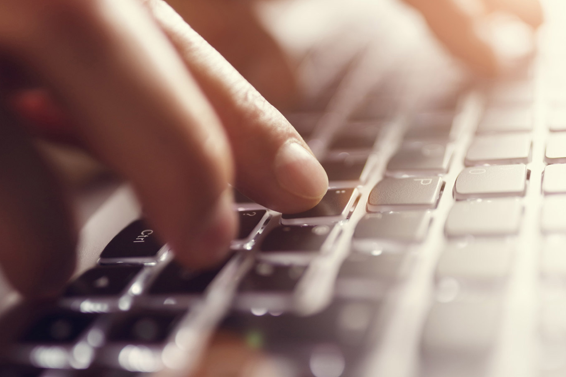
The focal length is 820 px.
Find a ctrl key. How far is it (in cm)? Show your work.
Location: (133, 244)
Endpoints: (101, 254), (156, 237)
Span in the image = sqrt((156 - 101)^2 + (254 - 237)^2) = 58 px
Physical span: about 1.3 cm
Depth = focal length * physical span / span in the image = 820 * 1.3 / 58 = 18.4 cm
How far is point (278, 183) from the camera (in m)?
0.174
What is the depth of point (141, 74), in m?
0.160
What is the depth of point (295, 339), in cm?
14.5
